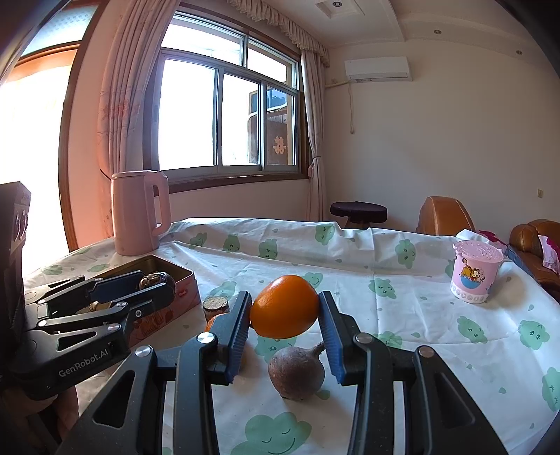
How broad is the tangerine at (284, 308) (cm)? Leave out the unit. 3.8
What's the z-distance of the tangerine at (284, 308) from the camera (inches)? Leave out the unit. 4.0
